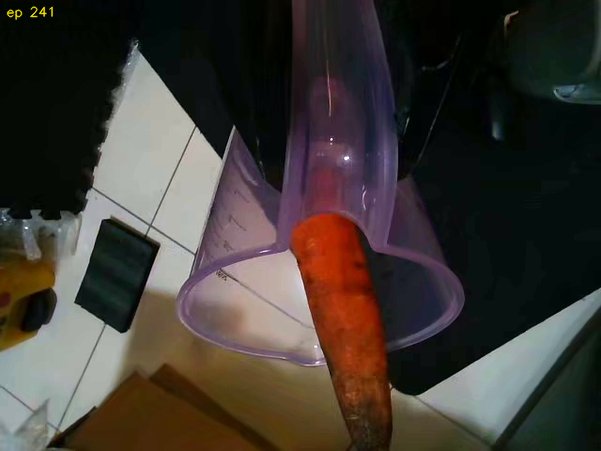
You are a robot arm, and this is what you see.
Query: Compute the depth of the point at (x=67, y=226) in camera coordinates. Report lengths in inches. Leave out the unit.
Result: 33.8
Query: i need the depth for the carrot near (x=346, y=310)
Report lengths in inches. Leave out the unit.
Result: 3.8
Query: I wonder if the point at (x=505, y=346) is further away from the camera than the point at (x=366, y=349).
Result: Yes
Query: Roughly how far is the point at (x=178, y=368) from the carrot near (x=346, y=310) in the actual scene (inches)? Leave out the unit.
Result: 34.2
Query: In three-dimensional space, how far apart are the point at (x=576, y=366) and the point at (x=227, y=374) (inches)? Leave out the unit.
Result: 26.6
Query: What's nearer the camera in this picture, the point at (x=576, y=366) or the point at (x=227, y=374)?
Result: point at (x=576, y=366)
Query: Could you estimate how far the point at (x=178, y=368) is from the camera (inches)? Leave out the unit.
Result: 33.8
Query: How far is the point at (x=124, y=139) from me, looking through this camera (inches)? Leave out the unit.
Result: 32.4
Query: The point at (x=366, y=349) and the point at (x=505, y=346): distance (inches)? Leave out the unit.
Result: 27.4
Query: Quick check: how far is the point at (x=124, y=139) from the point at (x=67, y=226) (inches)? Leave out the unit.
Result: 9.7
